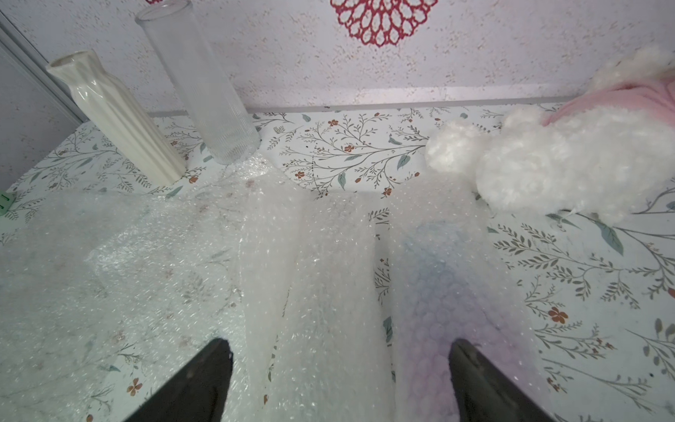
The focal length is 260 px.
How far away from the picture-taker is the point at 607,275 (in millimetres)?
254

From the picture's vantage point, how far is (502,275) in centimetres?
19.1

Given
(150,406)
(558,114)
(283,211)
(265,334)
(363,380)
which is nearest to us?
(150,406)

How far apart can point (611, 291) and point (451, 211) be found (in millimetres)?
173

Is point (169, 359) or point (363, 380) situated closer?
point (363, 380)

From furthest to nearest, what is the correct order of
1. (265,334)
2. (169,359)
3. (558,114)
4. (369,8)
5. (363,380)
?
(369,8) > (558,114) > (169,359) > (265,334) > (363,380)

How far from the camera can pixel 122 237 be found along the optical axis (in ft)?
1.238

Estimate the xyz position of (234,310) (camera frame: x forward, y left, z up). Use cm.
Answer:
(29.1, 11.7, -10.5)

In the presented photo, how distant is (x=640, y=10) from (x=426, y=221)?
1.518 feet

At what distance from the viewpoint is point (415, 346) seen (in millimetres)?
171

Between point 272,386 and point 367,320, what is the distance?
82 millimetres

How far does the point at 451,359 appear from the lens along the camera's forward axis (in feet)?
0.314

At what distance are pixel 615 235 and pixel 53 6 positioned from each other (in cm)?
93.3

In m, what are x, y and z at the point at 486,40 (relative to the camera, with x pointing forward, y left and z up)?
(0.419, -0.247, 0.264)

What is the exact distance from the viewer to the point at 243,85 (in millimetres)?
544

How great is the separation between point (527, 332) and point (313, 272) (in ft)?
0.520

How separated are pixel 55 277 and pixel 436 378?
0.489 metres

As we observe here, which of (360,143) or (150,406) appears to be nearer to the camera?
(150,406)

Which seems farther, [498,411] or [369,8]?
[369,8]

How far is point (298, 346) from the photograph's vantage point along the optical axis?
0.187 meters

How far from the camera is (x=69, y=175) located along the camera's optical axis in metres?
0.494

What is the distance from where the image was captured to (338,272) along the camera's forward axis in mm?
223

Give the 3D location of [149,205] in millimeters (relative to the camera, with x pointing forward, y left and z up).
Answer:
(385, 282, 8)
